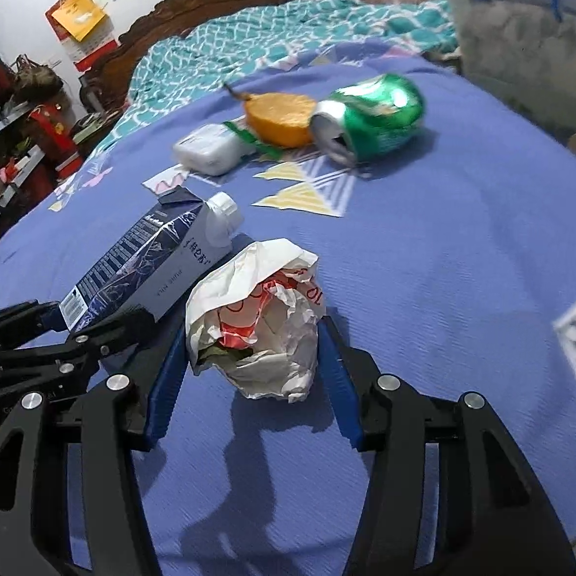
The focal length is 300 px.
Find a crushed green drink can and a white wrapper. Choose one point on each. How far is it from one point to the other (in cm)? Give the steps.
Crushed green drink can: at (365, 121), depth ~ 19.8 cm
White wrapper: at (262, 302), depth ~ 10.7 cm
Gap across the image ~ 14.1 cm
Depth gap = 19.8 - 10.7 = 9.1 cm
Distance = sqrt(gap across the image**2 + depth gap**2) = sqrt(14.1**2 + 9.1**2) = 16.8 cm
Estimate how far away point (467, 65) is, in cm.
38.2
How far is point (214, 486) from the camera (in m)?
0.110
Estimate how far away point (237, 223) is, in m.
0.196
